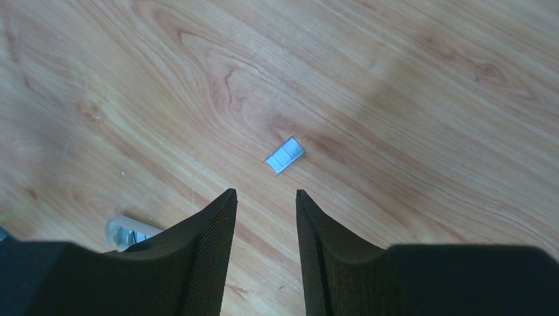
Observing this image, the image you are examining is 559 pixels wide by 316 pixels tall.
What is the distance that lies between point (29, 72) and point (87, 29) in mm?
90

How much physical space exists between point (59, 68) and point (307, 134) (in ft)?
0.687

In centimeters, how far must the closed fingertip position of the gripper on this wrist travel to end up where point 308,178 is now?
4.3

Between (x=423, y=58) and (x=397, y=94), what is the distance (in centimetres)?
2.0

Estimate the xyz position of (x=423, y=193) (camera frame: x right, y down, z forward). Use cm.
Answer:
(8.2, 2.1, 15.9)

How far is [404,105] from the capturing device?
0.476 ft

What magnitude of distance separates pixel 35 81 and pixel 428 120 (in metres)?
0.306

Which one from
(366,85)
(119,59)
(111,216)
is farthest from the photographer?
(111,216)

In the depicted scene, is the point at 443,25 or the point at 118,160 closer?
the point at 443,25

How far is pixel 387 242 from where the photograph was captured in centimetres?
17.9

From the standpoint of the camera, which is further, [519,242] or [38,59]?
[38,59]

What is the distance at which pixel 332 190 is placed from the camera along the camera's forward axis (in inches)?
7.06

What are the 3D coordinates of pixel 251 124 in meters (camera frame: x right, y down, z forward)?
(-0.016, -0.020, 0.182)

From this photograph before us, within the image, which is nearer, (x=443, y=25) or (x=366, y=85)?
(x=443, y=25)

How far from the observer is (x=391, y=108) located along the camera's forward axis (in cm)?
14.8

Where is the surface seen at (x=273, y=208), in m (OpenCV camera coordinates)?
(-0.002, 0.037, 0.202)

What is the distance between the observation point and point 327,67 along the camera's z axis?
0.152 metres

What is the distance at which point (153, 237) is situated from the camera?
83 millimetres

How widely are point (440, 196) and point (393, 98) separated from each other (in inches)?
2.41

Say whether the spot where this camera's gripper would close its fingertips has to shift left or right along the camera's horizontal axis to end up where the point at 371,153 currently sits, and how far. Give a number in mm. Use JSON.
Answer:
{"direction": "right", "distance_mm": 60}

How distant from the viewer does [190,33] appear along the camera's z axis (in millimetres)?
173

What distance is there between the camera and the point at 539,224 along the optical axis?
144 mm

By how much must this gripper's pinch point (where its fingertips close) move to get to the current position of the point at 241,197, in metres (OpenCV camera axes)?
(-0.020, 0.011, 0.060)

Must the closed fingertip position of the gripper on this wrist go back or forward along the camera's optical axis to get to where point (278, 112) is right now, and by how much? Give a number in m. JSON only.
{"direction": "forward", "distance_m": 0.023}

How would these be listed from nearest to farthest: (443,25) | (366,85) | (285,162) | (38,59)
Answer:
(443,25) < (366,85) < (285,162) < (38,59)

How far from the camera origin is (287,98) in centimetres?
16.6

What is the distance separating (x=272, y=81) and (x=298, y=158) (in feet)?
0.165
